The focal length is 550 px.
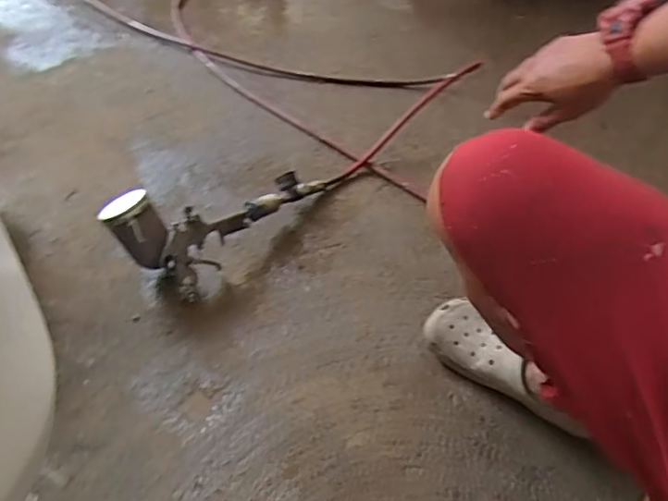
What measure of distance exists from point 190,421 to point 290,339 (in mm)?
191

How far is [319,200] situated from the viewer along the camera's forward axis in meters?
1.070

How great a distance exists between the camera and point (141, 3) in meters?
1.622

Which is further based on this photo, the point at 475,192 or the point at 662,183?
the point at 662,183

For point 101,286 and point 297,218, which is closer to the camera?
point 101,286

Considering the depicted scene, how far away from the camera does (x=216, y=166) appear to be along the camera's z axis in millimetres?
1118

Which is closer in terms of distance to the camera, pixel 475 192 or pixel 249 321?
pixel 475 192

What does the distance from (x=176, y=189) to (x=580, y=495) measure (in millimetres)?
852

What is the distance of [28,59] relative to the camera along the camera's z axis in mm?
1349

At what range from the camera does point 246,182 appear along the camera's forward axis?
110.3cm

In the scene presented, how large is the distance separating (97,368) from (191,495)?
0.242 m

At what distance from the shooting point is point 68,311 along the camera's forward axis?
879 millimetres

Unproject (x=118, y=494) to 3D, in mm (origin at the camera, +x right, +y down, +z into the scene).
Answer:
(-270, 306, 697)

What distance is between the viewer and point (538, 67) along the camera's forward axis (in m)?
0.637

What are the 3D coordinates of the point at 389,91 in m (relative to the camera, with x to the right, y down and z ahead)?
(0.135, -0.389, 1.361)

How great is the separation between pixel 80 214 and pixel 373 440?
66.2cm

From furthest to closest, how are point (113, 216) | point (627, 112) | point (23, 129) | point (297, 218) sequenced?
point (627, 112) → point (23, 129) → point (297, 218) → point (113, 216)

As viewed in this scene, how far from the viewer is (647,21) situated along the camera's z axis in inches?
20.86

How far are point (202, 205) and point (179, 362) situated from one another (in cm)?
33.2

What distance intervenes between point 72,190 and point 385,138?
62.5 cm

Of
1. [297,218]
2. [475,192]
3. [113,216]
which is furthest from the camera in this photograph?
[297,218]

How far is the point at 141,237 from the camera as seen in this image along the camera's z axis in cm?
85.2

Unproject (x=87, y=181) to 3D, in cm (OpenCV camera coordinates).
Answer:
(-46.9, -13.1, 105.6)
